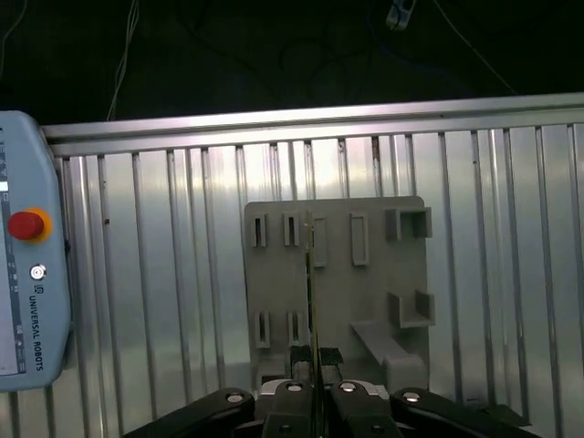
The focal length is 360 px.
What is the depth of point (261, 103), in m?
1.22
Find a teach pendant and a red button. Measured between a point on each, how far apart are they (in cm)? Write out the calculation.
Teach pendant: pixel (26, 293), depth ≈ 37.6 cm
Red button: pixel (26, 224), depth ≈ 35.8 cm
Offset in the image plane ≈ 7.4 cm
Depth offset = 37.6 - 35.8 = 1.8 cm
Straight-line distance = sqrt(offset in the image plane^2 + depth offset^2) = sqrt(7.4^2 + 1.8^2) = 7.6 cm
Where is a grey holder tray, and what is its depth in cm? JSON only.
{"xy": [338, 309], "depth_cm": 41.4}
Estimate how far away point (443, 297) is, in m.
0.42
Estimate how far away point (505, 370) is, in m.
0.43
